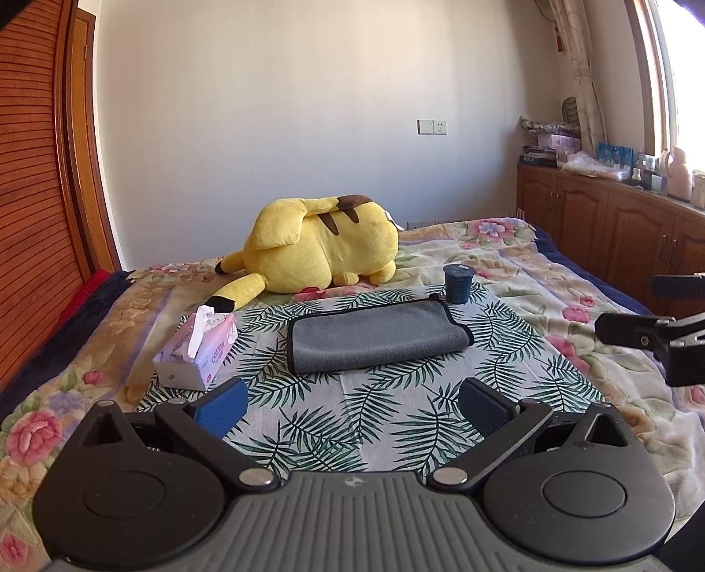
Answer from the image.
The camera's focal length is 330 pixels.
(1) After mirroring the image left-to-right, would the dark blue cup sit to the right or left of the yellow plush toy?
Solution: Left
(2) Sweeping a vertical line from the image's left edge toward its right, would it reach the dark blue cup before the yellow plush toy?
Solution: No
